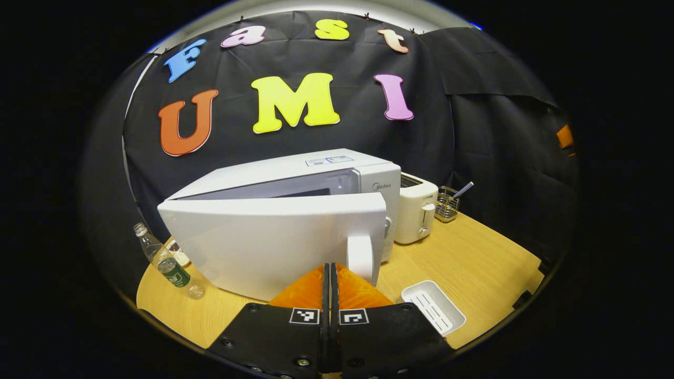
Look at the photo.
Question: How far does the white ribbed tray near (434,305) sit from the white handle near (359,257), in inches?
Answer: Approximately 9 in.

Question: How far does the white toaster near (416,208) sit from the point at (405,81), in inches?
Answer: Approximately 30 in.

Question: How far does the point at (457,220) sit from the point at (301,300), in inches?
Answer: Approximately 22 in.

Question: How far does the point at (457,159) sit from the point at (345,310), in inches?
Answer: Approximately 41 in.

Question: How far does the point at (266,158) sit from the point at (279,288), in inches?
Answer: Approximately 21 in.

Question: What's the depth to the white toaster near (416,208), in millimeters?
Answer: Approximately 334 mm.

